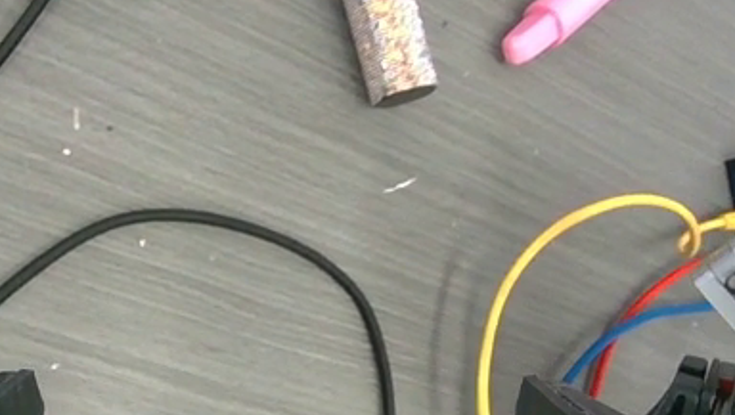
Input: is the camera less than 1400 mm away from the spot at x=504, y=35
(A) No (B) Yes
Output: (B)
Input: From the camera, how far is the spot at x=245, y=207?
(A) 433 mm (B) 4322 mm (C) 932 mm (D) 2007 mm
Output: (A)
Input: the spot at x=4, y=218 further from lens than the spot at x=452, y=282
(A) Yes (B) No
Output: (B)
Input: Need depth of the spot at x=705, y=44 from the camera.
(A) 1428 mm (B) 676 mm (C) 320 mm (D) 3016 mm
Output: (B)
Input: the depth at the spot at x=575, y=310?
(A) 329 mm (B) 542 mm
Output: (B)
